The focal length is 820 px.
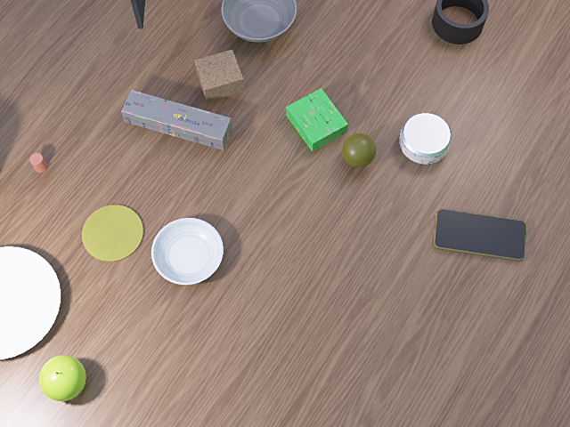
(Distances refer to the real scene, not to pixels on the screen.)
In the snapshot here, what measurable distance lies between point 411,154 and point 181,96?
0.414 metres

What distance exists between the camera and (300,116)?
1.384m

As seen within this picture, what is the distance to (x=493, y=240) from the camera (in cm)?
131.6

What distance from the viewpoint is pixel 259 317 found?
4.176 feet

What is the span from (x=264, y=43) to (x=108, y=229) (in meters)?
0.445

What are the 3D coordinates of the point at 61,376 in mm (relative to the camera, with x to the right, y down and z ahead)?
(-320, 235, 1174)

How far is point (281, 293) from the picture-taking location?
4.228ft

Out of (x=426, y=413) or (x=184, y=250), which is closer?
(x=426, y=413)

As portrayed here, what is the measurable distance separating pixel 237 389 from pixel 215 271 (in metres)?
0.191

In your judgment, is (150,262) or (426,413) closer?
(426,413)

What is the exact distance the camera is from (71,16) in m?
1.504

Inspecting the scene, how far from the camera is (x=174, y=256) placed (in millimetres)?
1309

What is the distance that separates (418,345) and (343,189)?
286 millimetres

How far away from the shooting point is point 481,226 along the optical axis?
132.6cm

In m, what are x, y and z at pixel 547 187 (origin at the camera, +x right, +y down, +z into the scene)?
(0.437, -0.044, 1.364)

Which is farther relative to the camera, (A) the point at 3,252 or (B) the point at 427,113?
(B) the point at 427,113

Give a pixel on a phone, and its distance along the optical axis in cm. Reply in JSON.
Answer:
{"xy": [480, 235], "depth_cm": 132.0}

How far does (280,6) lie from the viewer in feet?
4.921
